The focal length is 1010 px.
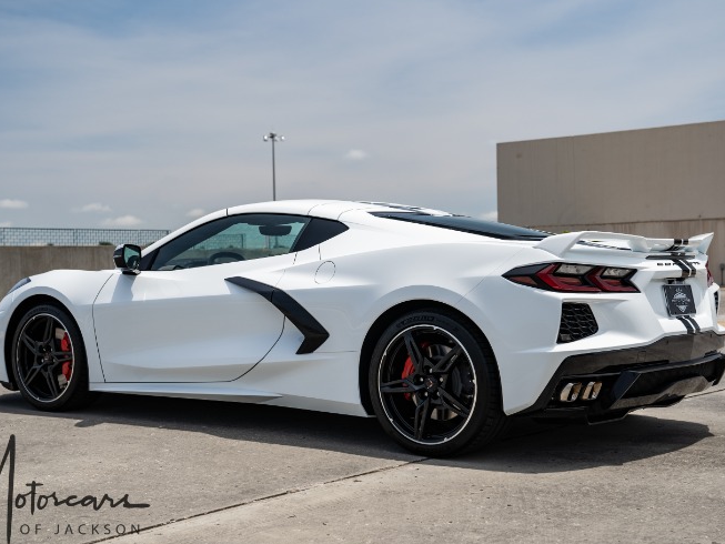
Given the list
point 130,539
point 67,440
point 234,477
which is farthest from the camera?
point 67,440

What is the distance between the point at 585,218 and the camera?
40.1m

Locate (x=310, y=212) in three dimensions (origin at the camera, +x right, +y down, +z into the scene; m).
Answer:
(-0.31, -0.35, 5.94)

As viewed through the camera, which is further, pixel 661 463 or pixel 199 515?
pixel 661 463

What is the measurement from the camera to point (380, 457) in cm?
516

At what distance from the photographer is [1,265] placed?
20.7m

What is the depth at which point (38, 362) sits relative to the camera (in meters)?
6.80

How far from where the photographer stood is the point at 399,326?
514 centimetres

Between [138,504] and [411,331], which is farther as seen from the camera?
[411,331]

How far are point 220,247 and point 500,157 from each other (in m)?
36.9

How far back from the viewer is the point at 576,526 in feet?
12.6

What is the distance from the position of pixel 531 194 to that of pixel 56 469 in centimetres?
3775

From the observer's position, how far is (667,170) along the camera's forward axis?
3812cm

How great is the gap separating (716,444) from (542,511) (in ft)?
6.00

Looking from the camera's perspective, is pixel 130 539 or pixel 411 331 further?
pixel 411 331

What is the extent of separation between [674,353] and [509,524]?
1.73 meters

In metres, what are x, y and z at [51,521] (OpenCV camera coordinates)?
(-1.24, 0.99, 4.01)

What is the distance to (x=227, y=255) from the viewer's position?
6.12 metres

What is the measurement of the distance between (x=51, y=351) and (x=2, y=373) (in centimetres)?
50

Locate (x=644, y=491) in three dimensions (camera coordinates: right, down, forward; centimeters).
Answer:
(123, 95, 437)

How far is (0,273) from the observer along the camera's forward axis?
20.6 m

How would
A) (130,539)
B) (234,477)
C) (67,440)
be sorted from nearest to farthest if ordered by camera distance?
(130,539) < (234,477) < (67,440)

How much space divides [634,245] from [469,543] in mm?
2206
